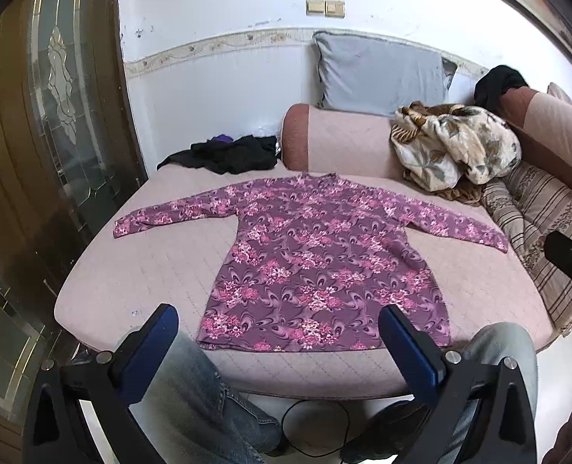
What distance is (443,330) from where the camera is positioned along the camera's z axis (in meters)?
0.335

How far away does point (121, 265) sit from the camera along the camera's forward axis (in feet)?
1.576

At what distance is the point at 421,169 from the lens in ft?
2.341

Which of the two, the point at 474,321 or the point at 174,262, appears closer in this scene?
the point at 474,321

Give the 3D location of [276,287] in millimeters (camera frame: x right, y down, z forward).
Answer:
(-18, 104, 435)

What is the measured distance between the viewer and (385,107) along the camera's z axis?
845mm

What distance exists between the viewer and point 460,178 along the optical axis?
67.8 cm

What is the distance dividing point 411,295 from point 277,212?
0.388m

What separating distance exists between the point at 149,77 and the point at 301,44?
0.814 metres

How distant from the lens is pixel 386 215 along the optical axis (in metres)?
0.621

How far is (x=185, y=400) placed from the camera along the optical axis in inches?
7.93

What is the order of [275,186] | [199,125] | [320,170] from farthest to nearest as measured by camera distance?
[199,125], [320,170], [275,186]

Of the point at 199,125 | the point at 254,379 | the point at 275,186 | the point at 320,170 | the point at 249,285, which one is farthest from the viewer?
the point at 199,125

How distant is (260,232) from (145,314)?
12.43 inches

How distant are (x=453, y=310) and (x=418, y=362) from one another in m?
0.435

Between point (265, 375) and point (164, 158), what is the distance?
135.4cm

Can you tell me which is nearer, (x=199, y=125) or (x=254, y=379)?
(x=254, y=379)

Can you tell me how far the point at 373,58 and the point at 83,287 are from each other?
4.182 feet

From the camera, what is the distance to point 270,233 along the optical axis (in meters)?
0.556

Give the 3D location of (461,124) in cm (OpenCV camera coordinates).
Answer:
(60.5, -37.1, 58.4)

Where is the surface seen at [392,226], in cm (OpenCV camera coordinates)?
(26.7, -1.4, 55.5)

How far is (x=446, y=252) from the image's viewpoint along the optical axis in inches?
20.08

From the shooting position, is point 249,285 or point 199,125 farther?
point 199,125
